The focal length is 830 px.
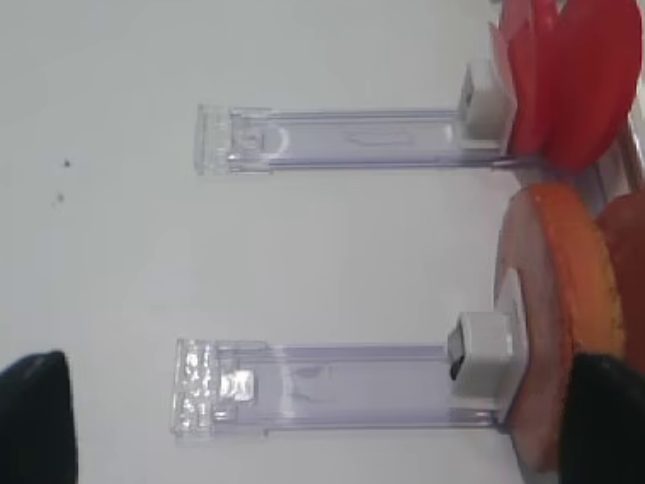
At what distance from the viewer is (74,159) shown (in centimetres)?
40.5

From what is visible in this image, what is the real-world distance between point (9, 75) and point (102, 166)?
8.5 centimetres

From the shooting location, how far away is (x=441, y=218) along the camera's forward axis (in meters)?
0.38

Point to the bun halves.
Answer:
[633,316]

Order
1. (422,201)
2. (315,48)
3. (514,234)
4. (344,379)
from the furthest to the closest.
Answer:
(315,48) → (422,201) → (344,379) → (514,234)

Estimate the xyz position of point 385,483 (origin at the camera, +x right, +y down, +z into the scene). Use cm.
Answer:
(2.3, 9.0, 31.9)

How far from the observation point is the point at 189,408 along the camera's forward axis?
336mm

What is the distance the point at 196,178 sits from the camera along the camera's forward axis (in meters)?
0.40

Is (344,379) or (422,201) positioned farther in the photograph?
(422,201)

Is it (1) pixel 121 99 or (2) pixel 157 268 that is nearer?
(2) pixel 157 268

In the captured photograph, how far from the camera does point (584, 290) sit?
0.838ft

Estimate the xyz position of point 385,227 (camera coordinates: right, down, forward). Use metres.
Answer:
(0.029, -0.007, 0.381)

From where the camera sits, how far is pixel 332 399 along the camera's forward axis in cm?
33.6

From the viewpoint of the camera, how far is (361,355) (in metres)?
0.35

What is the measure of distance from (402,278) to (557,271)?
11.1cm

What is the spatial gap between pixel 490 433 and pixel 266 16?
0.26m

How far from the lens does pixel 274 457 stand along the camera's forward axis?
0.33m

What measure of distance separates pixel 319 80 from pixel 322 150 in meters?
0.05
